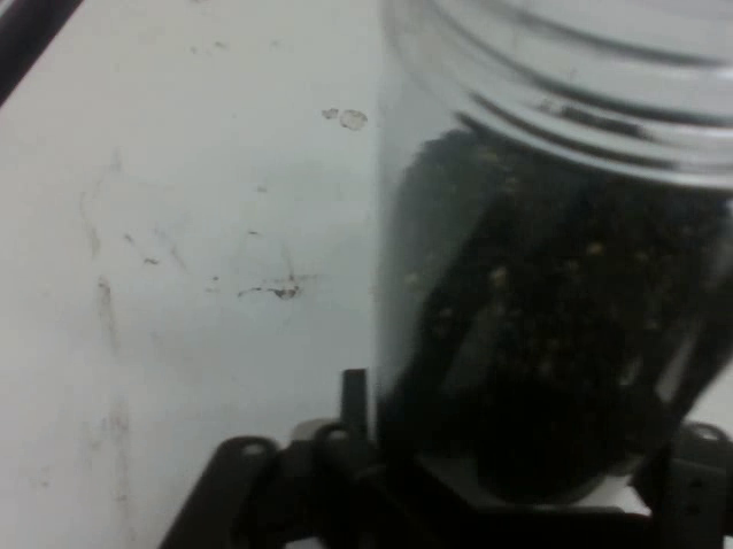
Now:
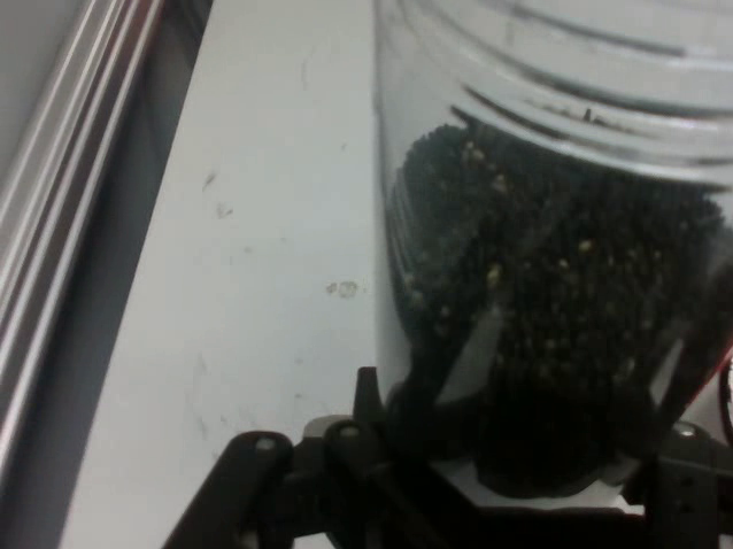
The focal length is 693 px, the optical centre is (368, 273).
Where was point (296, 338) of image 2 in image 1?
[265, 162]
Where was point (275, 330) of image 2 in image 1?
[235, 145]
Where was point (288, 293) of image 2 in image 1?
[266, 106]
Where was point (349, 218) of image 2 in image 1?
[372, 40]
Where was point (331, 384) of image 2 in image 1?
[302, 228]
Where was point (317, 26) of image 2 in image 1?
out of view
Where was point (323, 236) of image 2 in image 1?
[331, 51]
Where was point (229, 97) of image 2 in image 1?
out of view
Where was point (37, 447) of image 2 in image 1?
out of view
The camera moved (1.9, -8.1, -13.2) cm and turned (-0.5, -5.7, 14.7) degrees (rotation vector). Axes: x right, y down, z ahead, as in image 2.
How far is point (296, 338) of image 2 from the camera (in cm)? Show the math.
In image 1: (265, 162)
Lens distortion: small
Corrected for the turn = (265, 162) rotated by (0.5, 5.7, -14.7) degrees = (309, 178)
Parallax in y = 178 − 338 = -160 px
Pixels from centre = 178 − 273 = -95 px
Depth = (focal length × move down − pixels from centre × move ahead) ÷ parallax = (693 × (-8.1) − (-95) × (-13.2)) ÷ (-160) = (-5613.3 − 1254) ÷ (-160) = -6867.3 ÷ (-160) = 42.9 cm
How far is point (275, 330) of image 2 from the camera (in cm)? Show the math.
In image 1: (235, 145)
Lens distortion: small
Corrected for the turn = (235, 145) rotated by (0.5, 5.7, -14.7) degrees = (276, 170)
Parallax in y = 170 − 330 = -160 px
Pixels from centre = 170 − 273 = -103 px
Depth = (focal length × move down − pixels from centre × move ahead) ÷ parallax = (693 × (-8.1) − (-103) × (-13.2)) ÷ (-160) = (-5613.3 − 1359.6) ÷ (-160) = -6972.9 ÷ (-160) = 43.6 cm
